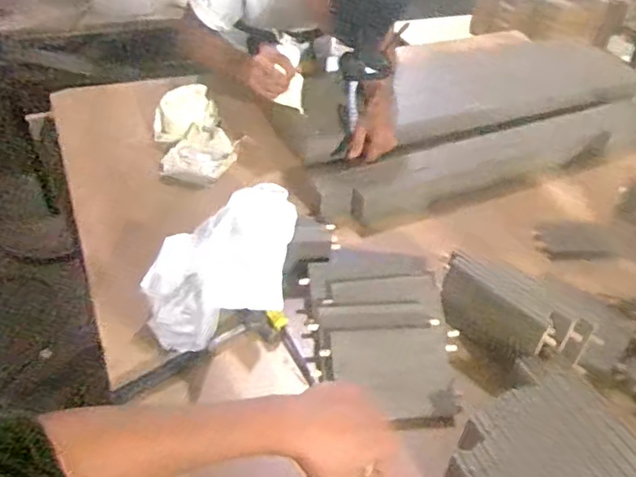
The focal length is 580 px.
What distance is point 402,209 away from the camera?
104.8 cm

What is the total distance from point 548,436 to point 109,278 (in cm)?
63.1

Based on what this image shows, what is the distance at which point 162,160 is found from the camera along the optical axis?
1073 mm

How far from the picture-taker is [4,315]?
1.94 metres

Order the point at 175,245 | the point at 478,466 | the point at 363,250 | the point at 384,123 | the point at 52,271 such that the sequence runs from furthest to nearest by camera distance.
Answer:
the point at 52,271 → the point at 384,123 → the point at 363,250 → the point at 175,245 → the point at 478,466

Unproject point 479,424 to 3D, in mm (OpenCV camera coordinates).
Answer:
(188, 216, 663)

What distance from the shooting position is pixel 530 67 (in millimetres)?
1367

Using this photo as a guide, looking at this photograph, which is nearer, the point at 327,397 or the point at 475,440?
the point at 327,397

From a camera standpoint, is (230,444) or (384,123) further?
(384,123)

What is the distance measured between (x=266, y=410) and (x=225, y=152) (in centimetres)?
76.5

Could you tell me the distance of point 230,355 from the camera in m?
0.79

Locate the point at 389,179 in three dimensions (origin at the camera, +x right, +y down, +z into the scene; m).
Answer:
(0.125, -0.102, 1.021)

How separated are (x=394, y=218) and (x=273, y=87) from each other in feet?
1.10

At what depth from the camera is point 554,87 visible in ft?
4.56

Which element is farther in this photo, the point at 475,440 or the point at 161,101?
the point at 161,101

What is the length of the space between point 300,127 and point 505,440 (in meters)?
0.72

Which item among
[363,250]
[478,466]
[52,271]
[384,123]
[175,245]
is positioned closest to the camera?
[478,466]

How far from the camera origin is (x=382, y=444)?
17.72 inches

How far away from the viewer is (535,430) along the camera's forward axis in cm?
66.5

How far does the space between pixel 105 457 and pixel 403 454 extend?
0.40 meters

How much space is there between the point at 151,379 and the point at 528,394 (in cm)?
47.6

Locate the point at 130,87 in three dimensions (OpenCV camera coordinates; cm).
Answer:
(-36.2, -29.1, 115.7)

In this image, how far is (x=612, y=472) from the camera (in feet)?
2.06
